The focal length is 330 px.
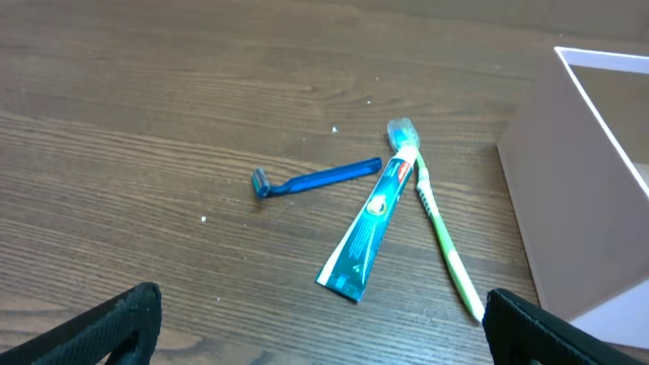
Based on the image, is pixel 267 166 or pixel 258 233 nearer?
pixel 258 233

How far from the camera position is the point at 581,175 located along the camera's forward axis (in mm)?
198

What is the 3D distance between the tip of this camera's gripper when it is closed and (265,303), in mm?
135

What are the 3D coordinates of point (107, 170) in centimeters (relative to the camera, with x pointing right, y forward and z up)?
(-19.0, 28.5, 1.1)

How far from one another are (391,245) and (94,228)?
22.5 cm

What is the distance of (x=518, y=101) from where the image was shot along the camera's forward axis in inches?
15.18

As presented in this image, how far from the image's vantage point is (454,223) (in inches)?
10.51

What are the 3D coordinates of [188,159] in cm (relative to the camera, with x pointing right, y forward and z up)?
(-12.5, 29.8, 2.2)

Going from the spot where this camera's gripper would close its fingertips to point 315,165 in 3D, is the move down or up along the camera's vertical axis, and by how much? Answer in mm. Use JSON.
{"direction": "up", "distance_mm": 50}

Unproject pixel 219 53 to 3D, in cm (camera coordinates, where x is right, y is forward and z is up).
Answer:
(-13.8, 42.4, 16.9)

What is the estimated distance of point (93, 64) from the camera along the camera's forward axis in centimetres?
39.4

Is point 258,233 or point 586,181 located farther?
point 258,233

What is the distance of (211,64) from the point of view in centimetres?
40.7

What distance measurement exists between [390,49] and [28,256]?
44.3 centimetres

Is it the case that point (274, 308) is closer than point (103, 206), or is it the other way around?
point (274, 308)

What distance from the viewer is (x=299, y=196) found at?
0.277 metres

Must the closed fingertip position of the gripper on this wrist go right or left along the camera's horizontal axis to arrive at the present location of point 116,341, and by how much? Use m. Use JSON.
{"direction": "left", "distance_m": 0.048}

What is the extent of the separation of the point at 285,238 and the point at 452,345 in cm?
13.3

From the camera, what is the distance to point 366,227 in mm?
242

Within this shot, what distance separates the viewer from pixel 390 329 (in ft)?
0.690

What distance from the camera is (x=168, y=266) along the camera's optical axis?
230 mm

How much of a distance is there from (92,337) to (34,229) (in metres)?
0.244

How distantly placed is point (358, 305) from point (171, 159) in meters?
0.207

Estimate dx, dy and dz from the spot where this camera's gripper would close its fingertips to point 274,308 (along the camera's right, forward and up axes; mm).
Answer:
(-33, 120, -48)

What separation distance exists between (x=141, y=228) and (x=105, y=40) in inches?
12.95

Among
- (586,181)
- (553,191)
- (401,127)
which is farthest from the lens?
(401,127)

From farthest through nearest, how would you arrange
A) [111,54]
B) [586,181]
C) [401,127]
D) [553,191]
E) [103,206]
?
1. [111,54]
2. [401,127]
3. [103,206]
4. [553,191]
5. [586,181]
